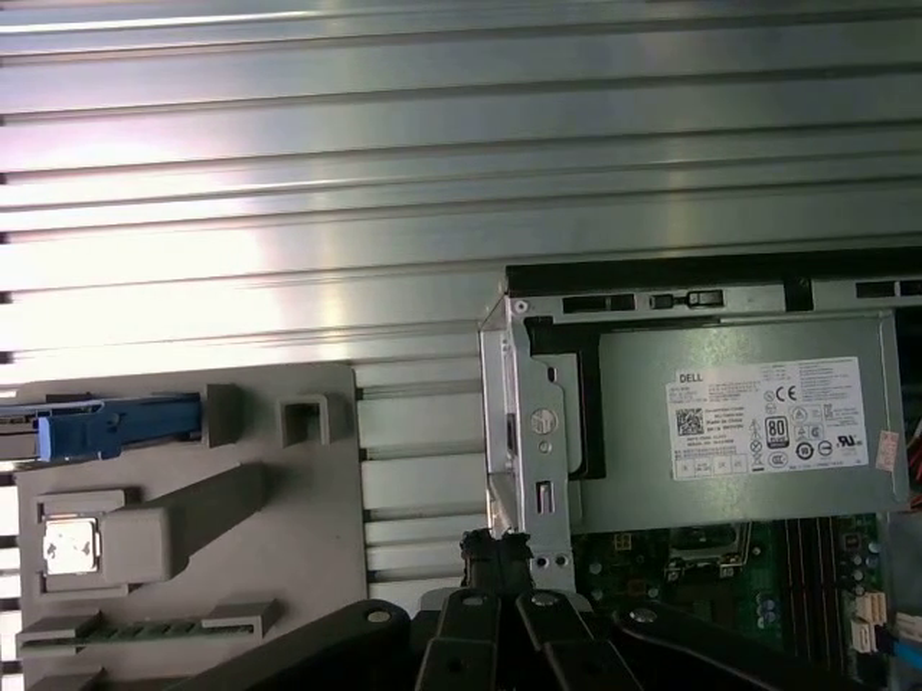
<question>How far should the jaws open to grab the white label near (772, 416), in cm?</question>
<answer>4.1</answer>
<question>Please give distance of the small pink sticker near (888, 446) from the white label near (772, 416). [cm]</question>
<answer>4.7</answer>
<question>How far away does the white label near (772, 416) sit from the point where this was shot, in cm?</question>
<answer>21.8</answer>
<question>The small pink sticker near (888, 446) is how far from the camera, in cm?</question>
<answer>21.8</answer>
